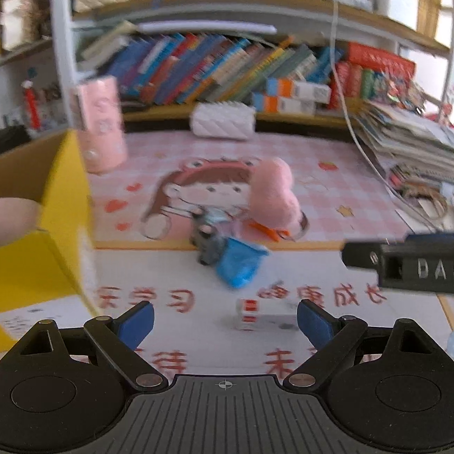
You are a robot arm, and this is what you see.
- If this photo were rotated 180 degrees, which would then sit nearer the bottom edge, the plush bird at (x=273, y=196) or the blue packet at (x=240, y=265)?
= the plush bird
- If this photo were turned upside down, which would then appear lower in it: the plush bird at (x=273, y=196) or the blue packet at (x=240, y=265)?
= the plush bird
